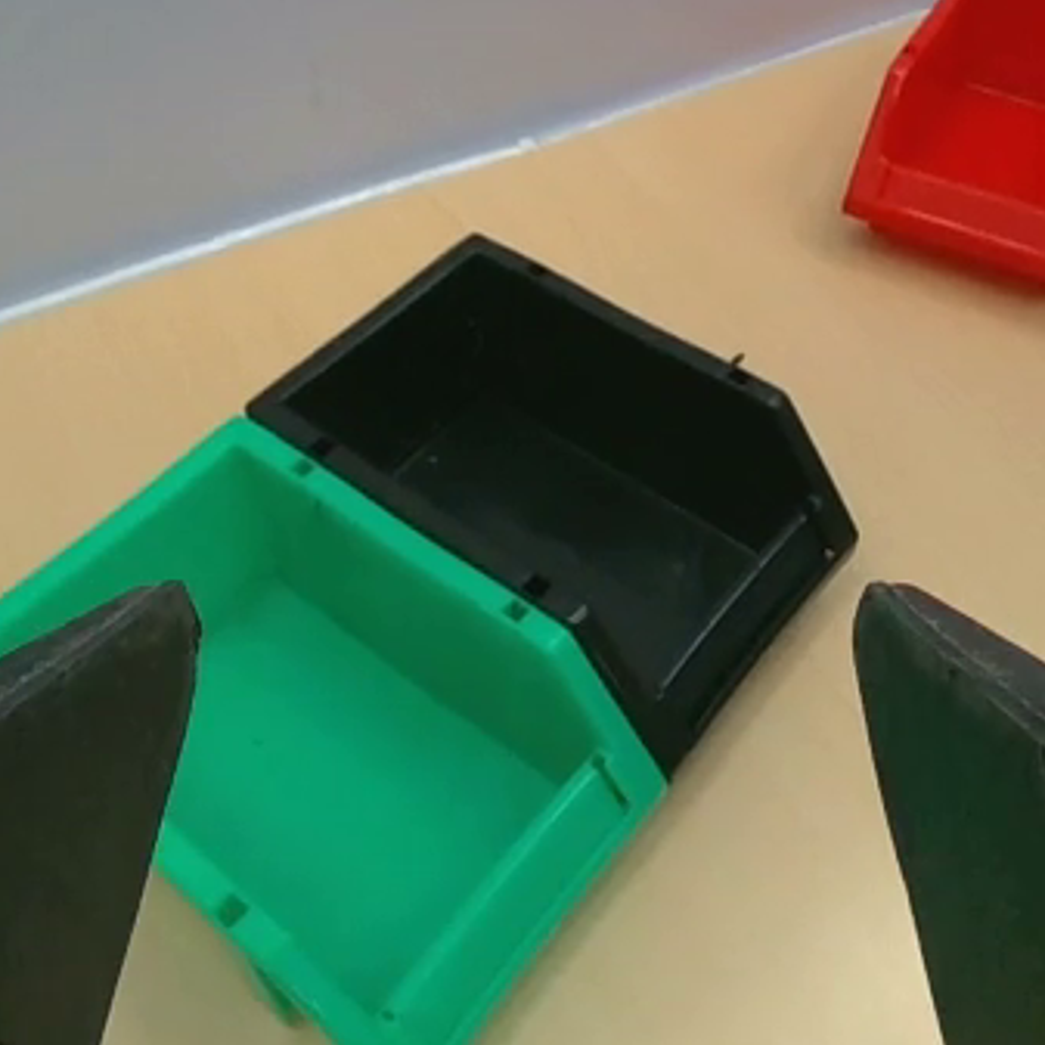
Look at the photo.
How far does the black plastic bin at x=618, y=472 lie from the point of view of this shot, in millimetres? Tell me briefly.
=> 487 mm or so.
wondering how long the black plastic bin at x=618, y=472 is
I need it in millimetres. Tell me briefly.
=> 180 mm, roughly.
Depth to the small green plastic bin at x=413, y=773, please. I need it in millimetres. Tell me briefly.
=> It's 404 mm away.
